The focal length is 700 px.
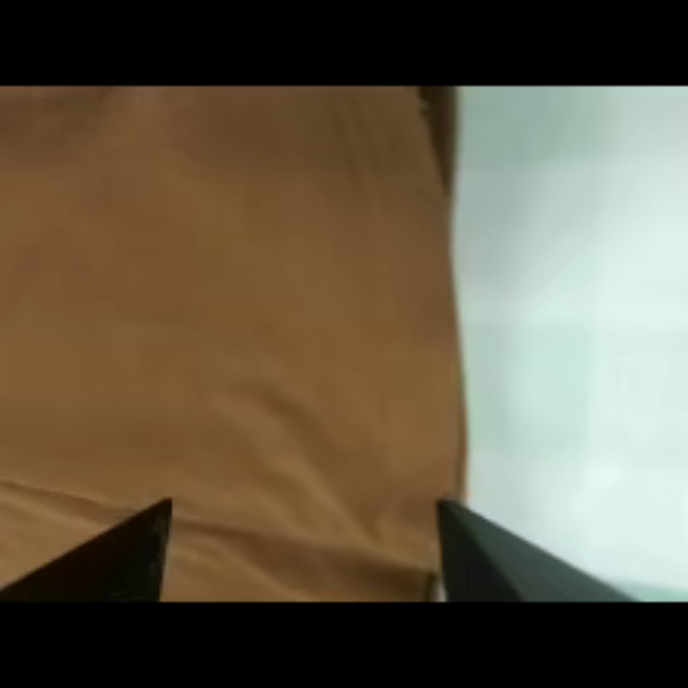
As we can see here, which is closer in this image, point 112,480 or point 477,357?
point 477,357

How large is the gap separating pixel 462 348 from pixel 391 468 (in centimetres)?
5.1

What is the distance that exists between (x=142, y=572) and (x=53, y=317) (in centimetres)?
13.5

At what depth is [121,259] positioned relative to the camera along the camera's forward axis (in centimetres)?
24.2

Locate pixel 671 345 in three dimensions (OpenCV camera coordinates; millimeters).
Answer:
(94, -9, 179)

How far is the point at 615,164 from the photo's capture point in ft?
0.547

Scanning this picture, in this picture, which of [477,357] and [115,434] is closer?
[477,357]

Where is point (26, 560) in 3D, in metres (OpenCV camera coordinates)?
(-0.136, 0.089, 0.351)

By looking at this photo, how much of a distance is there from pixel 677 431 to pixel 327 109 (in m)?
0.127

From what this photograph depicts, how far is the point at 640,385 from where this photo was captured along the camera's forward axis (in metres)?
0.187

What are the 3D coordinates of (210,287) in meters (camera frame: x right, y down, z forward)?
(-0.029, -0.031, 0.231)

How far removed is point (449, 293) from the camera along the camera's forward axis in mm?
198

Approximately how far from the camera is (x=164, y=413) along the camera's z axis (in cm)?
26.7

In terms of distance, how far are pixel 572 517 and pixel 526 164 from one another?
0.348 feet

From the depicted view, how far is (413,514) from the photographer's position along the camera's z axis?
0.238 m

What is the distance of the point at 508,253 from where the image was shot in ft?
0.612

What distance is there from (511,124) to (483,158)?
0.033 ft

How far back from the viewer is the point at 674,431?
0.188 meters

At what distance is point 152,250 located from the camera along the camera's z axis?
0.235m

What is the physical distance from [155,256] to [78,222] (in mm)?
32
